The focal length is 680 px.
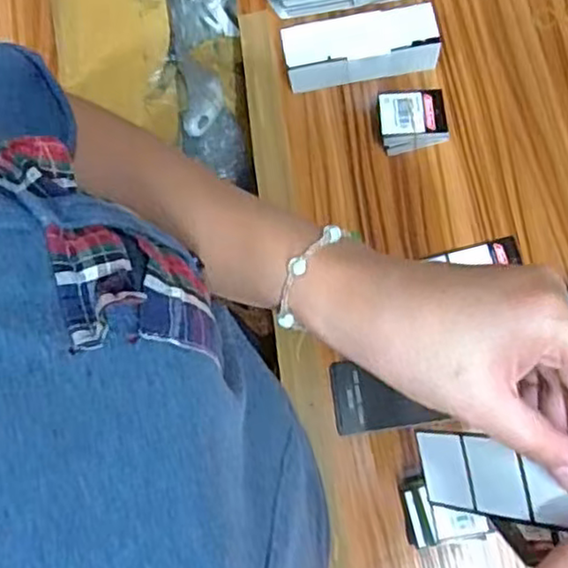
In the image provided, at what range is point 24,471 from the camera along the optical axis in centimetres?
18.3

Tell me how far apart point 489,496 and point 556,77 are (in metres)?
0.384

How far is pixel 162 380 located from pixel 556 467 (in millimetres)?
155

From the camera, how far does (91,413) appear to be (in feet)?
0.647

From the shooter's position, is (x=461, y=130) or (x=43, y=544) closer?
(x=43, y=544)

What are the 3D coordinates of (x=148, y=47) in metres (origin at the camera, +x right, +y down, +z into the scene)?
(-0.115, -0.202, 0.568)

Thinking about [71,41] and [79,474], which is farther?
[71,41]

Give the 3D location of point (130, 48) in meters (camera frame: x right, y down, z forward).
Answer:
(-0.131, -0.202, 0.572)

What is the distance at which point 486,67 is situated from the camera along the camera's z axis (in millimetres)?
552

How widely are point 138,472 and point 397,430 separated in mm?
310

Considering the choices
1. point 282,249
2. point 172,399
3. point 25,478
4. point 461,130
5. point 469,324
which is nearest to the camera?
point 25,478

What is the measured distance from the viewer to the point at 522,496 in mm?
296

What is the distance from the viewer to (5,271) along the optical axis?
0.186 metres

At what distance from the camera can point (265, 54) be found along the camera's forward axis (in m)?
0.566

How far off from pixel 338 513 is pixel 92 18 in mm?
457

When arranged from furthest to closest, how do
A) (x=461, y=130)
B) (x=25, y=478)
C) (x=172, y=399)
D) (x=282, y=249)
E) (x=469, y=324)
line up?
(x=461, y=130)
(x=282, y=249)
(x=469, y=324)
(x=172, y=399)
(x=25, y=478)

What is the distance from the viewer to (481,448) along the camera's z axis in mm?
310

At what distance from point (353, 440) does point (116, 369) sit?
0.317m

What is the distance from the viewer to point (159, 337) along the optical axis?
0.215 meters

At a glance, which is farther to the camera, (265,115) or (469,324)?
(265,115)

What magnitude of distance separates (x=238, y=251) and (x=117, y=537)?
0.129 metres

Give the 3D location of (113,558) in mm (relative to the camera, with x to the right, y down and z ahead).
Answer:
(-46, 74, 197)

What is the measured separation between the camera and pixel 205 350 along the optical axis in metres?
0.234
